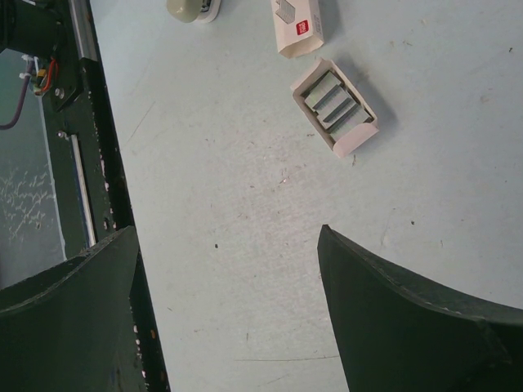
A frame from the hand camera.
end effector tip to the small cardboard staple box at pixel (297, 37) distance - 6.4in
